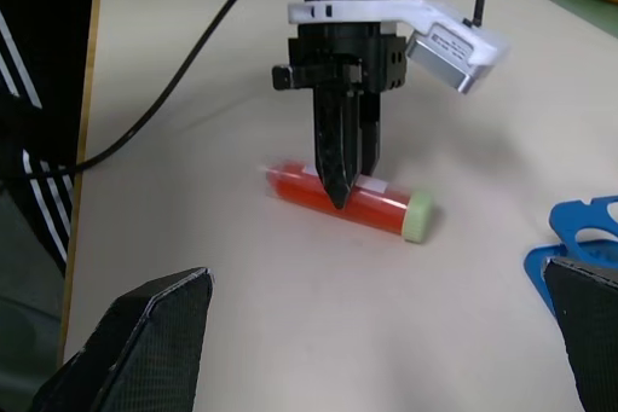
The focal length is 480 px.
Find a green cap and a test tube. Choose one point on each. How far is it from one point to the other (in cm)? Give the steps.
Green cap: at (421, 203), depth ≈ 28.5 cm
Test tube: at (383, 207), depth ≈ 29.1 cm
Difference across the image ≈ 2.2 cm
Depth difference = 29.1 − 28.5 = 0.6 cm
Distance = √(difference across the image² + depth difference²) = √(2.2² + 0.6²) = 2.3 cm
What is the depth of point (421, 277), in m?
0.281
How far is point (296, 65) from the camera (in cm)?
24.7
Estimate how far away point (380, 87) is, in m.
0.254
